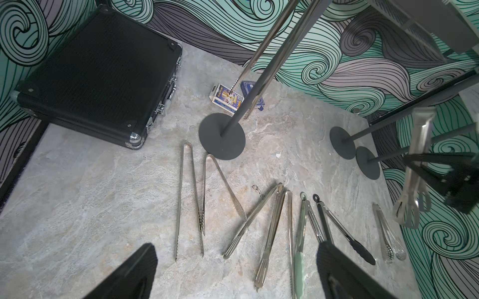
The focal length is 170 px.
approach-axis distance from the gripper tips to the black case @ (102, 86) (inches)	12
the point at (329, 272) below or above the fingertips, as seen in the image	below
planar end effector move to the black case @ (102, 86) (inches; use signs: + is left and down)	11, -2
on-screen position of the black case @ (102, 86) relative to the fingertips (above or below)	above
